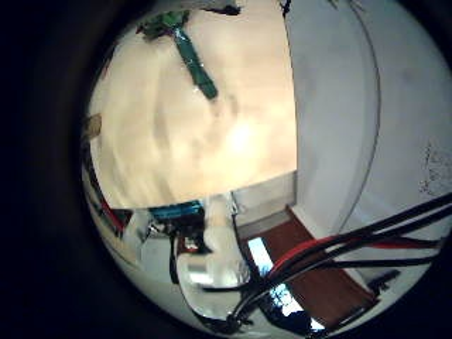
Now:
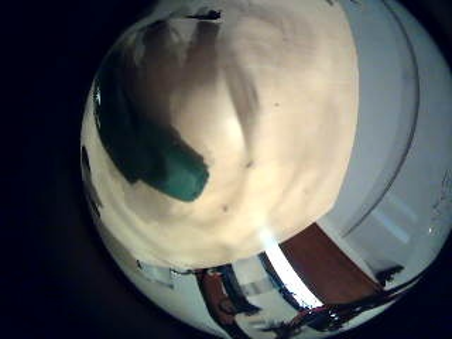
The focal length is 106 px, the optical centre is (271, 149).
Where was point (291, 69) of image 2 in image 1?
[247, 73]
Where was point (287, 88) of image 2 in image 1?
[245, 78]
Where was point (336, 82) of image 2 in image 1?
[269, 76]
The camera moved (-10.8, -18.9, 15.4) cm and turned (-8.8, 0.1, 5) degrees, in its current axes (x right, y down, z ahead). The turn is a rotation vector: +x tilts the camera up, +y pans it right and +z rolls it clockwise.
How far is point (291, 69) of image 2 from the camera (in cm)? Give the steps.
In image 1: (247, 73)
Lens distortion: too large to triangulate
Depth: about 7.6 cm
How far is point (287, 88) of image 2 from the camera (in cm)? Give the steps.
In image 1: (245, 78)
Lens distortion: too large to triangulate
Depth: about 8.1 cm
